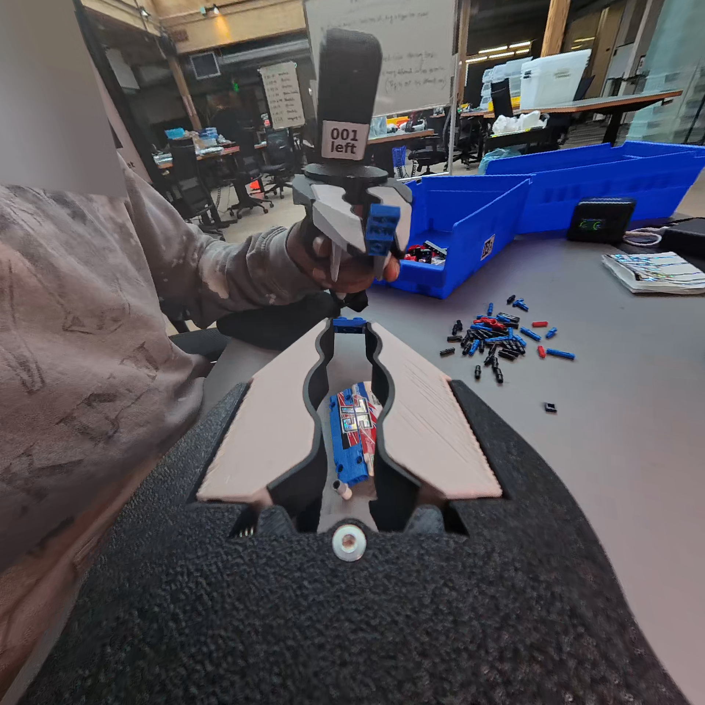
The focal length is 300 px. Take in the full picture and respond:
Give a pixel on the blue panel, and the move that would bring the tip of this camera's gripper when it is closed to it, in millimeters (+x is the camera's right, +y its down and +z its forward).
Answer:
(382, 225), offset (16, -54, 7)

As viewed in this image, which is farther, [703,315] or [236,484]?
[703,315]

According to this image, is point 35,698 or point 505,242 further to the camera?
point 505,242

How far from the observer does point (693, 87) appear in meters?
3.612

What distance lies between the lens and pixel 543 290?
0.391 meters

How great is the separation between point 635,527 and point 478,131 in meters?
5.911

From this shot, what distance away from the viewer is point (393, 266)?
23.6cm

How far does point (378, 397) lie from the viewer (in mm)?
112

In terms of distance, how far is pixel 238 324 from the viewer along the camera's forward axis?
0.393 meters

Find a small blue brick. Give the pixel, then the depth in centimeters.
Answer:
(349,327), 14.5 centimeters

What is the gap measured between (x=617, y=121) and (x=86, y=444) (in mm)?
3755

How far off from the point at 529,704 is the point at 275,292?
36.7 centimetres

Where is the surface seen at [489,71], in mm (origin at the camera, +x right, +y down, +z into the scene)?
(1965, -4022, 4238)

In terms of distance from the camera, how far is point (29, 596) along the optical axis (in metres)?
0.182

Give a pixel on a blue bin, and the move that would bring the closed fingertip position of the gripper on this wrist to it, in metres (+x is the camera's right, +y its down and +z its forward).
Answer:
(477, 228), offset (0.163, -0.148, 0.235)

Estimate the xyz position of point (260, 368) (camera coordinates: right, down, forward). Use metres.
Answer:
(-0.106, 0.019, 0.342)

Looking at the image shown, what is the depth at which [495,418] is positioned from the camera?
0.082 metres

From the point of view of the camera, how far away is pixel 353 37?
8.03 inches

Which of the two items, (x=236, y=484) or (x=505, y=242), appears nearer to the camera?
(x=236, y=484)

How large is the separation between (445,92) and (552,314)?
2.382 metres
